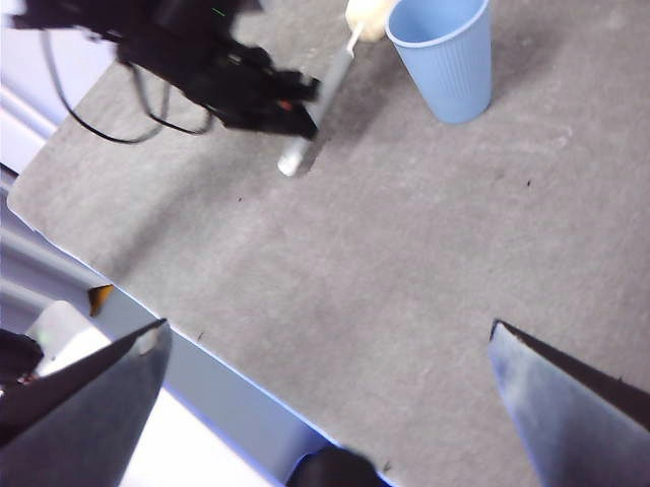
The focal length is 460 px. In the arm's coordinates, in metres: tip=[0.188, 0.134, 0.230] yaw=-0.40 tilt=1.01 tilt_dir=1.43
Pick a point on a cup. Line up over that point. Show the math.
Cup: at (452, 65)
Going straight down, the gripper lands at: (458, 455)
Error right in the picture ≈ 0.050 m
Error up in the picture ≈ 0.270 m
Picture right, in the arm's axes = (cos(yaw), sin(yaw)) = (cos(-0.40), sin(-0.40)) = (0.921, -0.389)
Picture up, in the arm's axes = (-sin(yaw), cos(yaw)) = (0.389, 0.921)
Move = error right × picture right + error up × picture up = 0.050 × (0.921, -0.389) + 0.270 × (0.389, 0.921) = (0.151, 0.229) m
Goal = tip + move = (0.188, 0.134) + (0.151, 0.229) = (0.339, 0.363) m
Length of the move = √(0.151² + 0.229²) = 0.274 m
Lined up before moving (within 0.02 m)? 0.274 ≥ 0.02, so no
